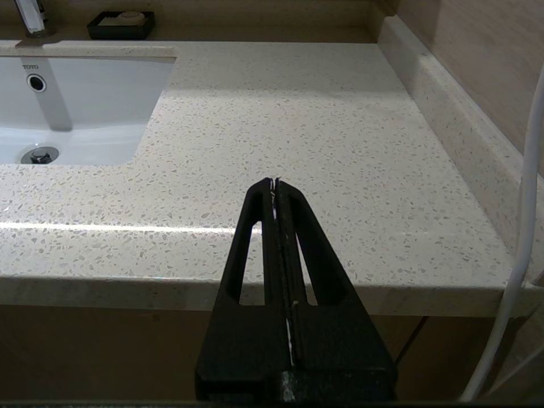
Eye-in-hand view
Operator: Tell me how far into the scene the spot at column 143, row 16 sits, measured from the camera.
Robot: 21.7in
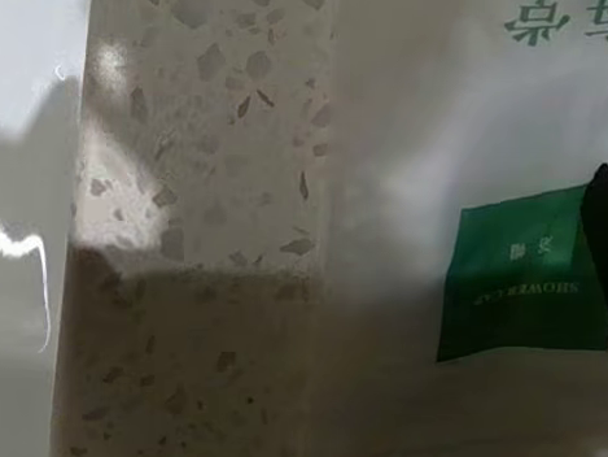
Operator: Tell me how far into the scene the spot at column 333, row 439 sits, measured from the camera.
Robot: 5.7in
